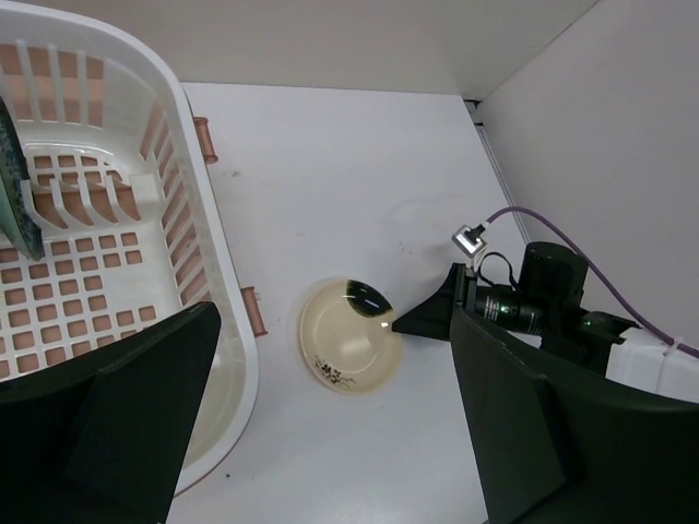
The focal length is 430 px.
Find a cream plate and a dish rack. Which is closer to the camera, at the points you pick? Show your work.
Cream plate: pixel (353, 352), depth ≈ 57.1 cm
Dish rack: pixel (117, 195), depth ≈ 45.2 cm
Comparison: 45.2 < 57.1
Answer: dish rack
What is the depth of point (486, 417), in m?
0.11
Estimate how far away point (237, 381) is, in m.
0.34
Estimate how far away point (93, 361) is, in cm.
9.2
